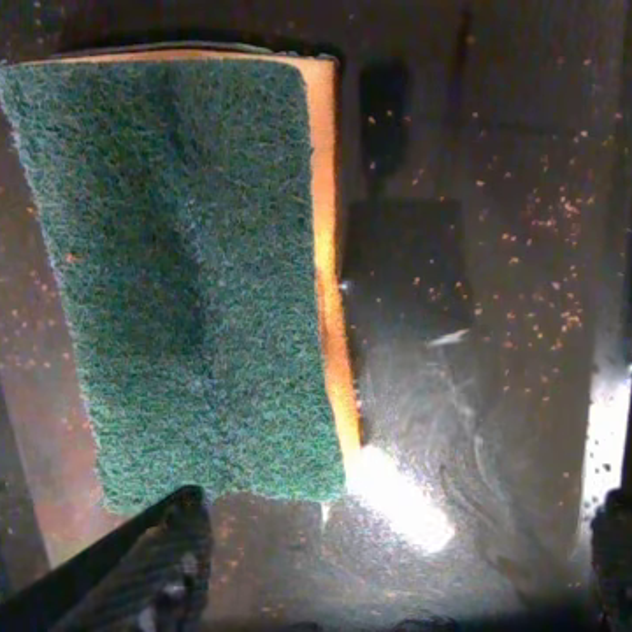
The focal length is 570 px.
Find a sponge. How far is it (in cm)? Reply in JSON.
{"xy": [178, 139], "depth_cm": 9.4}
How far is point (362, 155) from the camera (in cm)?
12.7
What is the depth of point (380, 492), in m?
0.16
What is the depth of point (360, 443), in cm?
15.2
